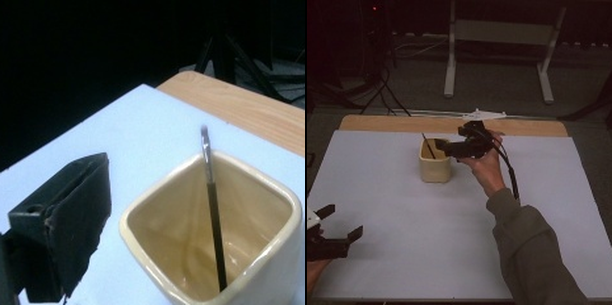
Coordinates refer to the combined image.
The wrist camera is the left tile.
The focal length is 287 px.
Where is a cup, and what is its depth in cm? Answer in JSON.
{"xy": [250, 265], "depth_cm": 13.2}
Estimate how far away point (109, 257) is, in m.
0.275
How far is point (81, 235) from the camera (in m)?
0.074
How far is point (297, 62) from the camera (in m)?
1.598
